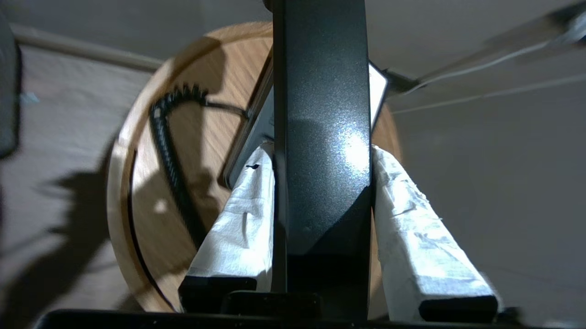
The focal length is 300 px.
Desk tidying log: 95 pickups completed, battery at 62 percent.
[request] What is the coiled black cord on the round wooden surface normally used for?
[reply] It normally connects a phone's handset to its base.
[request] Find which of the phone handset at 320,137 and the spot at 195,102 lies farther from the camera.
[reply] the spot at 195,102
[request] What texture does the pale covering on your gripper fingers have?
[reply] Wrinkled and creased
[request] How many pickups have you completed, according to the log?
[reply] I have completed 95 pickups.
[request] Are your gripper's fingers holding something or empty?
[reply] They are holding a long black object between them.
